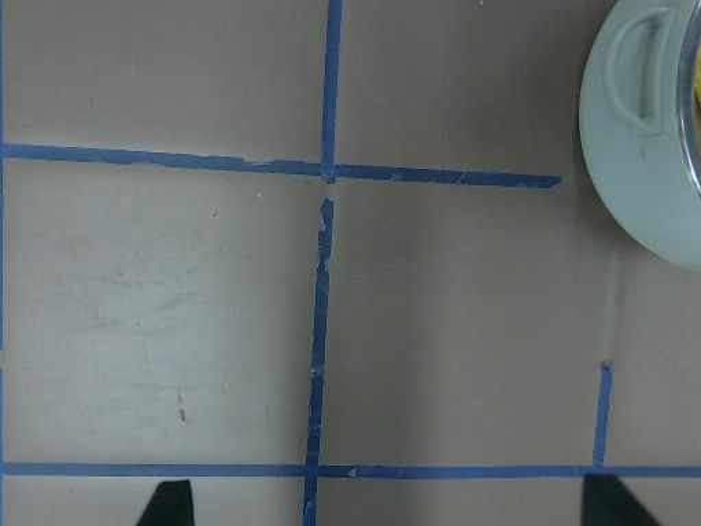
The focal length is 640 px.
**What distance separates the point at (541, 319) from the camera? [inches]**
Around 20.2 in.

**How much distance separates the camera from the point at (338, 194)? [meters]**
Around 0.480 m.

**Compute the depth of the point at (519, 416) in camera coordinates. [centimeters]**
Around 52.1 cm.

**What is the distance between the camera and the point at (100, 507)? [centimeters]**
Around 48.4 cm.

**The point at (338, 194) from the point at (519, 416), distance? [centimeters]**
Around 23.3 cm.

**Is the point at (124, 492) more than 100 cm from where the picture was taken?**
Nope.

